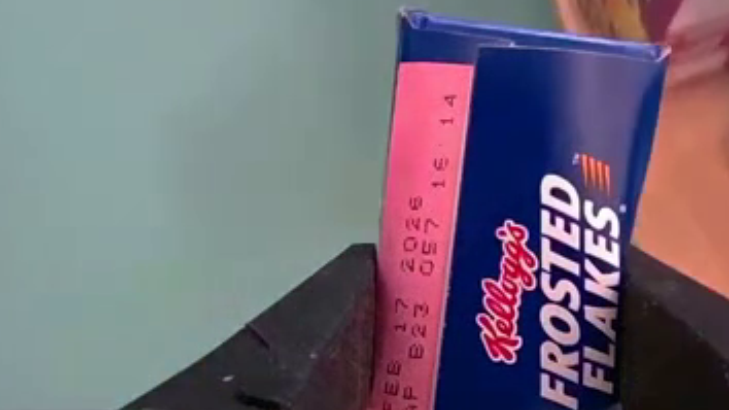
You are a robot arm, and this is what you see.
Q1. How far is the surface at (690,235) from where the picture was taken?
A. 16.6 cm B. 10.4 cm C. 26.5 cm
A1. C.

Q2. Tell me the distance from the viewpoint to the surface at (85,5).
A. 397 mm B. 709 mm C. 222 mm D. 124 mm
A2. A.

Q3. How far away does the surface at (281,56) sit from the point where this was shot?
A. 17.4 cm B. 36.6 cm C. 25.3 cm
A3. B.

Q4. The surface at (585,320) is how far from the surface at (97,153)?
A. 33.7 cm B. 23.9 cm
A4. A.

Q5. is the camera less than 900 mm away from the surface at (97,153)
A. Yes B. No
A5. A.

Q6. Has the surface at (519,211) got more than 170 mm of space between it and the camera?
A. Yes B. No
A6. B.

